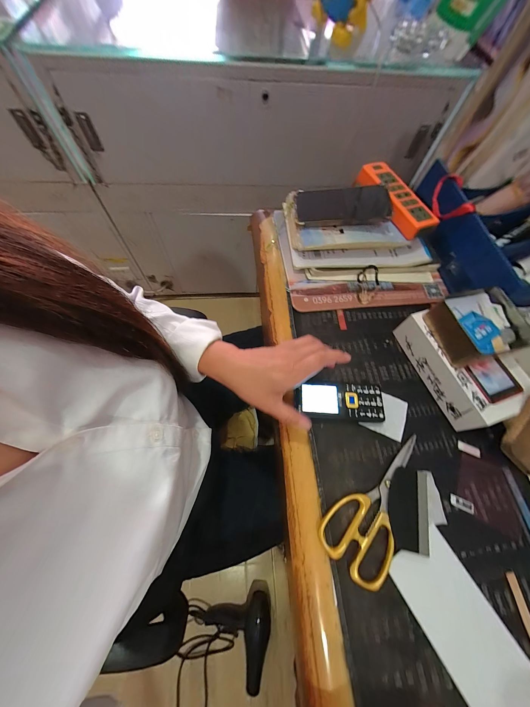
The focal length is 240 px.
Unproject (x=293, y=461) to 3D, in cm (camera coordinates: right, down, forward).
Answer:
(3.9, 14.5, 32.4)

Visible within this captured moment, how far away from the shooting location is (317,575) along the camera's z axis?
275 mm

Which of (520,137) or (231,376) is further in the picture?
(520,137)

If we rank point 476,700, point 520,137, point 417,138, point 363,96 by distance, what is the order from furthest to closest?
point 417,138, point 363,96, point 520,137, point 476,700

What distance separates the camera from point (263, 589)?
844mm

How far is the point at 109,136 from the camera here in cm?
63.9

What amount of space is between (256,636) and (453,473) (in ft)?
2.922

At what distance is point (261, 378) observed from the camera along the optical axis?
0.966 ft

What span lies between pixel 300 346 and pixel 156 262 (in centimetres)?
101.7

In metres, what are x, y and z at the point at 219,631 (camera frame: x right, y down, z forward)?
(-0.148, 0.895, 0.775)

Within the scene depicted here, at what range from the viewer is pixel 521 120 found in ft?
1.181

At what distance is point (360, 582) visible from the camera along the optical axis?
267mm

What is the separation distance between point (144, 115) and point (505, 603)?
43.82 inches

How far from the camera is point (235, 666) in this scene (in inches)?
29.51

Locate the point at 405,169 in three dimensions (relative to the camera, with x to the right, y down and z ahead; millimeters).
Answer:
(491, -640, 839)

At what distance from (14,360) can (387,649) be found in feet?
1.426

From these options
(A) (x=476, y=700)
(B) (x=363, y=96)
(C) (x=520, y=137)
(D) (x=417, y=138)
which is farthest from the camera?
(D) (x=417, y=138)

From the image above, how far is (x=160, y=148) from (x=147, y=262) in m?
0.483

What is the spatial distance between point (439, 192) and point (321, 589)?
2.101 feet

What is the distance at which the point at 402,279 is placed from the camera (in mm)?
458

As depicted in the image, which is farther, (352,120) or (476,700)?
(352,120)

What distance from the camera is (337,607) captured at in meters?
0.264
